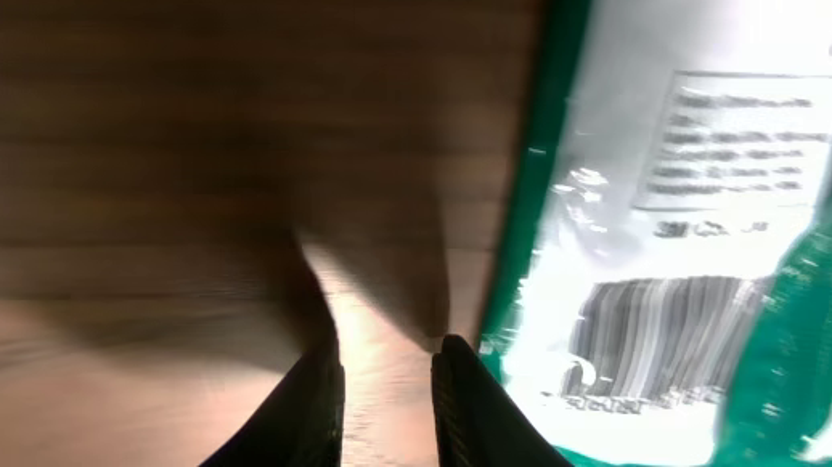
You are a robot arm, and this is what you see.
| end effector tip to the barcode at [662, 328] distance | 5.5 centimetres |
